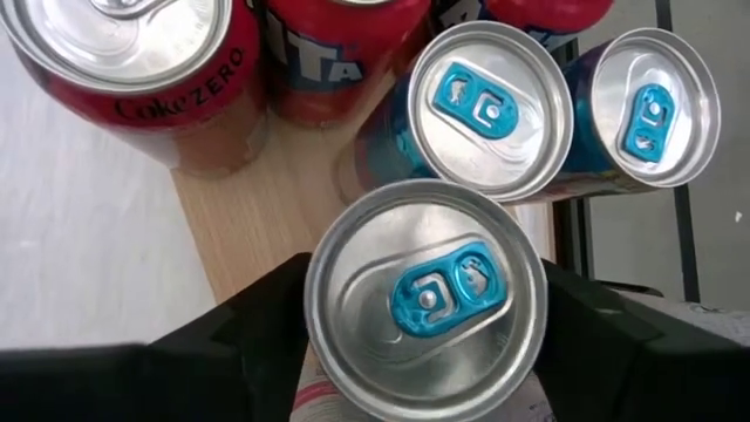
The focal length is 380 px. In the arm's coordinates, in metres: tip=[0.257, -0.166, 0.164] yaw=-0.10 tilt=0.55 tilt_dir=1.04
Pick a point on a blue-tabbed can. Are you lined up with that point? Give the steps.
Blue-tabbed can: pixel (424, 298)
Where the gripper would land: (411, 277)
Gap right in the picture ≈ -0.007 m, after correcting for the viewing angle (in raw pixels, the point is right of the landing spot)
Gap up in the picture ≈ -0.004 m
Picture right, in the arm's axes = (cos(yaw), sin(yaw)) = (cos(-0.10), sin(-0.10)) = (0.995, -0.100)
Picture up, in the arm's axes = (-sin(yaw), cos(yaw)) = (0.100, 0.995)
Move = gap right × picture right + gap up × picture up = -0.007 × (0.995, -0.100) + (-0.004) × (0.100, 0.995) = (-0.007, -0.003) m
New position = tip + move = (0.257, -0.166) + (-0.007, -0.003) = (0.250, -0.169) m
Length of the move = √((-0.007)² + (-0.003)²) = 0.008 m
Lined up (within 0.02 m)? 0.008 < 0.02, so yes
